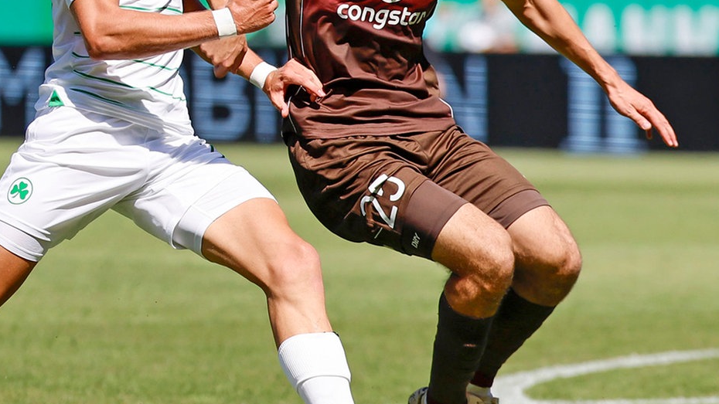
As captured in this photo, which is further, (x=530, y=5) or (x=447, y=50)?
(x=447, y=50)

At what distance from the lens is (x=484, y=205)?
11224mm

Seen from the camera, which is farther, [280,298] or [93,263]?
[93,263]

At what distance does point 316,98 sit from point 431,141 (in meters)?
0.41

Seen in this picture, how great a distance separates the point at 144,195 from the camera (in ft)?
35.1

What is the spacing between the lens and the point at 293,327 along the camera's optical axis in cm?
1024

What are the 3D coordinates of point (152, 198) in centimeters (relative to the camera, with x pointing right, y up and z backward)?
(-59, 1, -1065)

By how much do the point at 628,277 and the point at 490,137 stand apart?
17527mm

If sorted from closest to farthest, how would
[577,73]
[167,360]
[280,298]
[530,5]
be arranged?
1. [280,298]
2. [530,5]
3. [167,360]
4. [577,73]

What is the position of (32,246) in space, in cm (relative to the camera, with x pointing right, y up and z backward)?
(-91, -12, -1045)

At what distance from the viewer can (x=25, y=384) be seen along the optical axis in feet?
49.4

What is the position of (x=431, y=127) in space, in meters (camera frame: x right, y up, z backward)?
(0.22, 0.23, -11.46)

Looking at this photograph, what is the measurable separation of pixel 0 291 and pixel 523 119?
97.7 ft

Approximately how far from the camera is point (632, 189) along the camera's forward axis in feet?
113

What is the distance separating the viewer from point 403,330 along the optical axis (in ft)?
61.8

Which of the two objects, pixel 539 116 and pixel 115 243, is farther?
pixel 539 116

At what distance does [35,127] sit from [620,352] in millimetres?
7277

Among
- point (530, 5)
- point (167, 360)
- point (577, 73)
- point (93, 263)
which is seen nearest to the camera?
point (530, 5)

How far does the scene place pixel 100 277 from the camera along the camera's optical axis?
72.9 ft

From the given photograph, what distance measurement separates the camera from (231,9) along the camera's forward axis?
9.97 meters

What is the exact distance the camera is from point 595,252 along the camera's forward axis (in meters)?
25.0

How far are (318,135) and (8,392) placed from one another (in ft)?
12.2

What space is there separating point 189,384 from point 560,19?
149 inches
